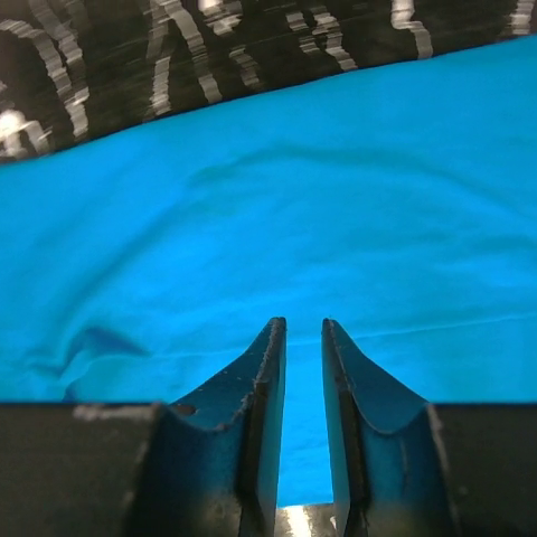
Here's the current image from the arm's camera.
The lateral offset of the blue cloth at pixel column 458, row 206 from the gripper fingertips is 0.09 m right.
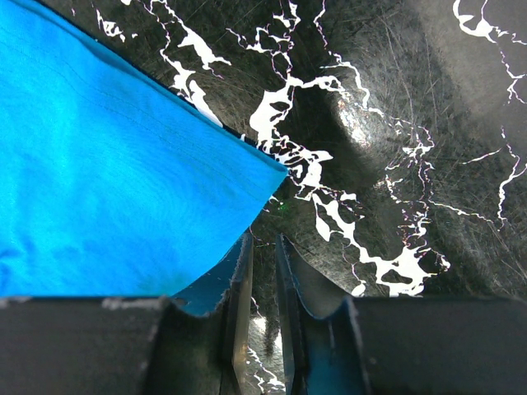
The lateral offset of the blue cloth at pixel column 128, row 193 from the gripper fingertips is 0.07 m left.
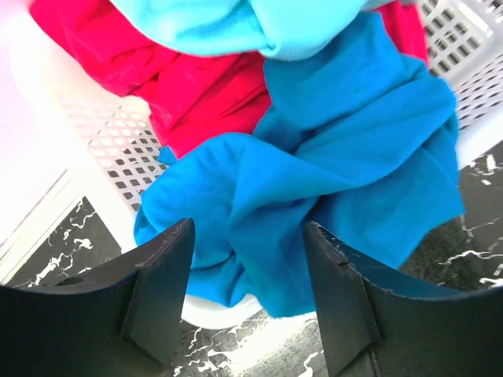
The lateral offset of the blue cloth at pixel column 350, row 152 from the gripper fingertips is 0.06 m right.
